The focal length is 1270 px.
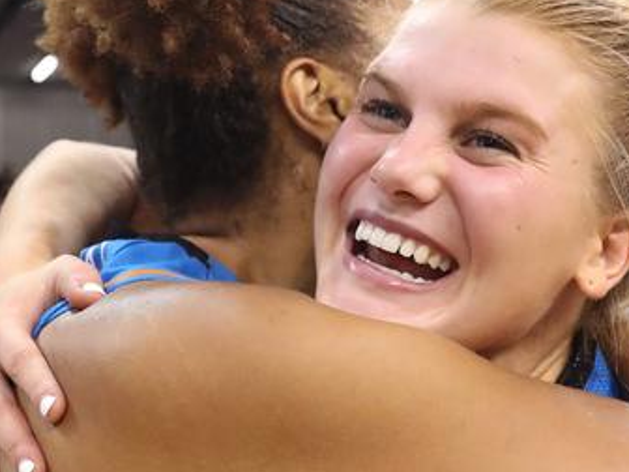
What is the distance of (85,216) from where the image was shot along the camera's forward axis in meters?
1.80

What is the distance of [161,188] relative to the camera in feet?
5.20

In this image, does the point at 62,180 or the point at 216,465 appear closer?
the point at 216,465

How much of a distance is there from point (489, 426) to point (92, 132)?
13141mm

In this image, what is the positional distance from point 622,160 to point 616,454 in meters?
0.37

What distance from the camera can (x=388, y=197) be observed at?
4.08ft

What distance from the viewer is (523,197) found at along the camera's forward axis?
3.97ft

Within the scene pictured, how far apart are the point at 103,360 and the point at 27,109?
16.6 m

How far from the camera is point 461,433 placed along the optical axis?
0.99 metres

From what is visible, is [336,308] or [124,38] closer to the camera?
[336,308]

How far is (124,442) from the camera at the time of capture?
1.03 m

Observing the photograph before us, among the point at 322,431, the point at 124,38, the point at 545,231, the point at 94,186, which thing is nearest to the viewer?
the point at 322,431

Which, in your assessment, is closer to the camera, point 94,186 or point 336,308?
point 336,308

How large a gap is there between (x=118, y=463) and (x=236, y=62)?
611mm

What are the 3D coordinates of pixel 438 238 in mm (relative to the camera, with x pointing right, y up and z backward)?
(121, -3, -1230)

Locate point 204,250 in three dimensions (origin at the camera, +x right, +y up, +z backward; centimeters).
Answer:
(-12, -2, -145)

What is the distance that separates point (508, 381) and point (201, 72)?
612 millimetres

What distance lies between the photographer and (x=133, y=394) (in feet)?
3.35

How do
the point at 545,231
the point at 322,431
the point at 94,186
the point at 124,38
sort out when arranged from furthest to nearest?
the point at 94,186, the point at 124,38, the point at 545,231, the point at 322,431

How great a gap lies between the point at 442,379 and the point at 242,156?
0.60 metres

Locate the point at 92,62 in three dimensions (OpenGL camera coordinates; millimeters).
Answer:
(-283, 221, -1651)

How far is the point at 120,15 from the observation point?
4.82 feet

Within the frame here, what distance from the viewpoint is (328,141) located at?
155 cm
